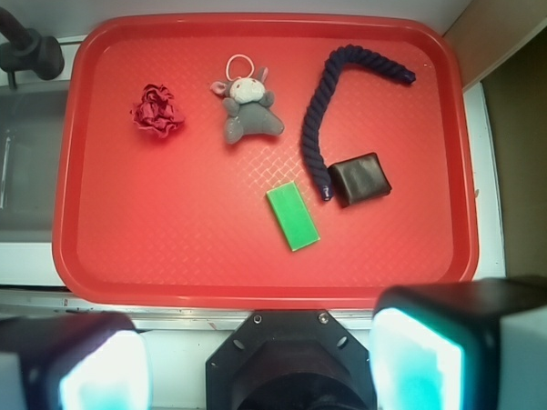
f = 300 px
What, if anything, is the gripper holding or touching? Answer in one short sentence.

The gripper is not holding or touching anything.

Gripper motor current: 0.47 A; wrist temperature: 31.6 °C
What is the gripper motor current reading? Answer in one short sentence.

The gripper motor current is 0.47 A.

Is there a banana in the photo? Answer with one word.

No

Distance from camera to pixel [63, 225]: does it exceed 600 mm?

nope

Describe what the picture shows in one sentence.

A robot gripper is above a red tray holding a crumpled red item, a small grey animal keyring, a dark blue rope, a black block and a green block.

